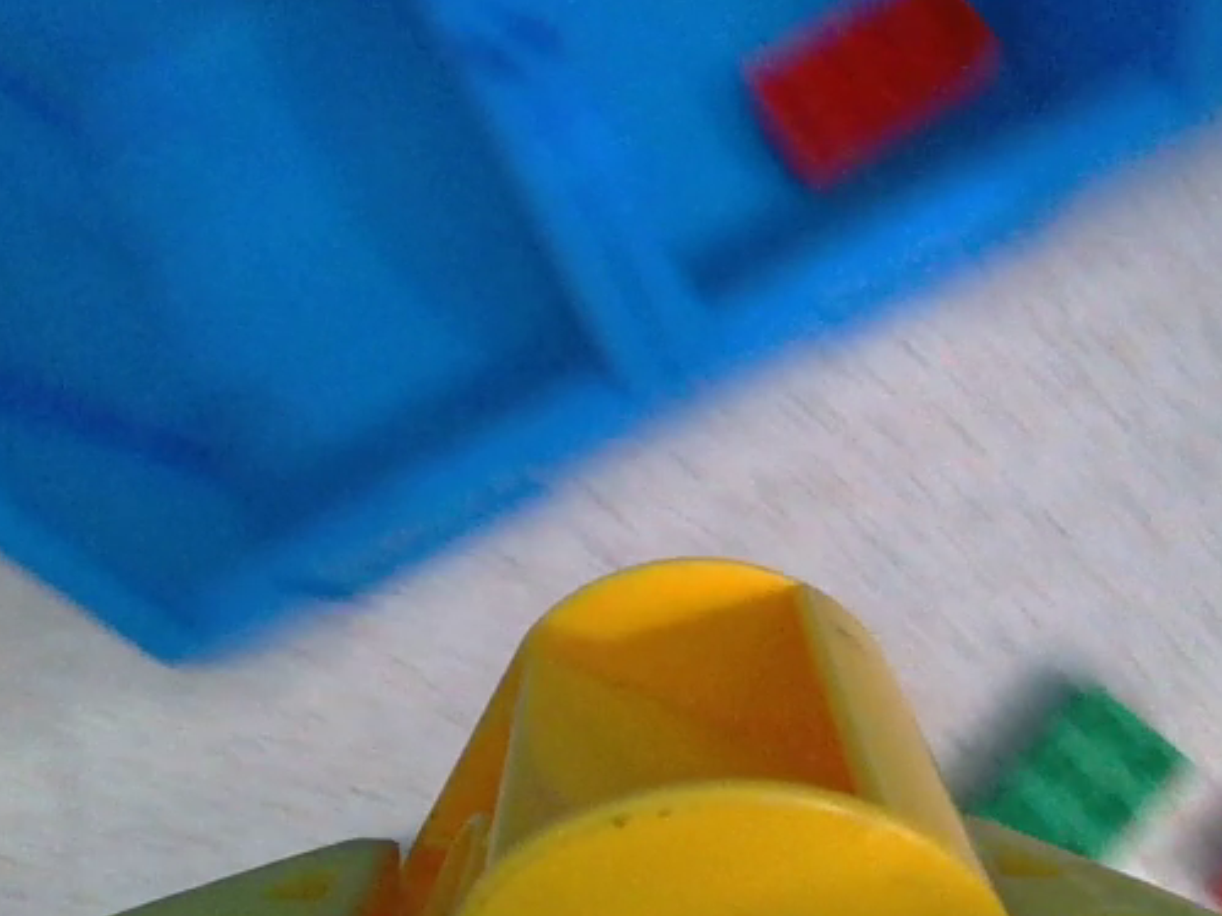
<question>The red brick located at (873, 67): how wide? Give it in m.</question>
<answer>Roughly 0.041 m.</answer>
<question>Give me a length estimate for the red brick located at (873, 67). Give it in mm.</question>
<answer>67 mm.</answer>
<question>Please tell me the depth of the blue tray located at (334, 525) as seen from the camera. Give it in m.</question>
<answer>The depth is 0.247 m.</answer>
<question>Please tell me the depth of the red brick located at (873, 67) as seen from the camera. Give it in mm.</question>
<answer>It's about 274 mm away.</answer>
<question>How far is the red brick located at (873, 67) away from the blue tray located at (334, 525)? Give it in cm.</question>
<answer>Somewhere around 20.0 cm.</answer>
